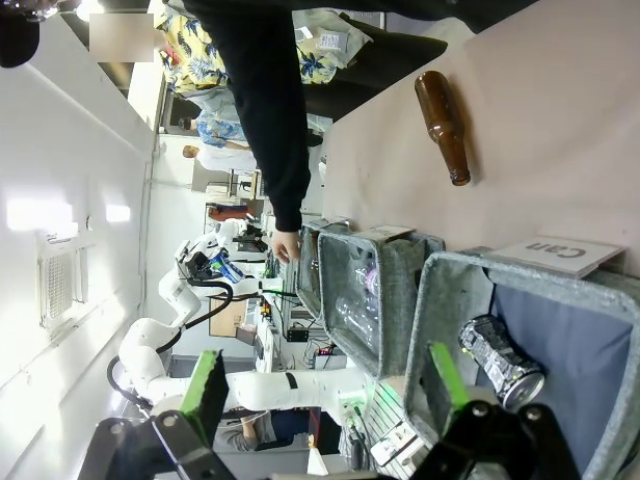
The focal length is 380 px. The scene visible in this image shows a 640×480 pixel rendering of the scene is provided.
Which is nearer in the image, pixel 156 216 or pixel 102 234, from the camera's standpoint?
pixel 102 234

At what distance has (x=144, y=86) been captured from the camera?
472.3 centimetres

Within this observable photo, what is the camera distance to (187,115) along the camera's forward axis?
17.217ft

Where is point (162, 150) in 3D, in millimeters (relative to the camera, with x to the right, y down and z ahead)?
(-2447, -1409, 5363)

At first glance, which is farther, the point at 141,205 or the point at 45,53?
the point at 141,205

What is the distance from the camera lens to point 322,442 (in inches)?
82.18

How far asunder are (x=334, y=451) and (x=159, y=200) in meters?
4.56

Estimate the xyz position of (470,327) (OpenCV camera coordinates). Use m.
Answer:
(0.166, 0.096, 0.382)

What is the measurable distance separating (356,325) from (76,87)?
3.26 m

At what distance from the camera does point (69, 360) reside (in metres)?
2.68

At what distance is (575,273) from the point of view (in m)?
0.23

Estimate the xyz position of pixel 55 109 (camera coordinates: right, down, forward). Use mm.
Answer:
(-2096, -1050, 2317)

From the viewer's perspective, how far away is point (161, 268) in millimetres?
5321

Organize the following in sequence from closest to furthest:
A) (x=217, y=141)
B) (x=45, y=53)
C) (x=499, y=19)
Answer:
(x=499, y=19) → (x=45, y=53) → (x=217, y=141)

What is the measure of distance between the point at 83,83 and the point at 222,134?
5.805ft

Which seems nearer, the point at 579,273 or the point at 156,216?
the point at 579,273

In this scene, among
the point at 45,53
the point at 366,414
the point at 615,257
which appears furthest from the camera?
the point at 45,53

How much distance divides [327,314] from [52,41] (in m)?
2.87

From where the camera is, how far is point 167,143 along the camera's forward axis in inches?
211.61

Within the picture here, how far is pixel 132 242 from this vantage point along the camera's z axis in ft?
15.66

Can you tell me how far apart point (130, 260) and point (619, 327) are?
527.8cm

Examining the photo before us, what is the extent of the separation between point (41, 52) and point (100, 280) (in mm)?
2504

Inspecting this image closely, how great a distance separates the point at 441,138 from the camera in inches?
19.11
